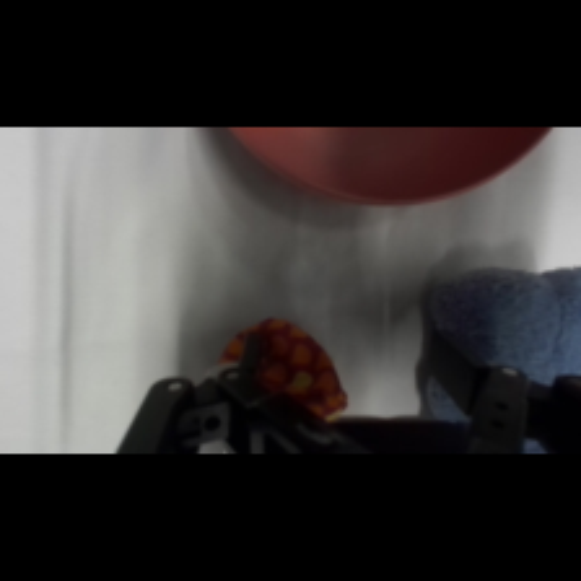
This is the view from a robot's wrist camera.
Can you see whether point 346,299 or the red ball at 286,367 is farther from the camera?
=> I'd go with point 346,299.
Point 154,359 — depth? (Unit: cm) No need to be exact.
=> It's 18 centimetres away.
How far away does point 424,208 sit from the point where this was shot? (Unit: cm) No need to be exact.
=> Around 19 centimetres.
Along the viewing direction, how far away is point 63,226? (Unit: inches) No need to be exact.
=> 7 inches or so.
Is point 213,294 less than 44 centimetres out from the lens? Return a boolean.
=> True
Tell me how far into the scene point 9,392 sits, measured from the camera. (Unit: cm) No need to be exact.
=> It's 17 centimetres away.
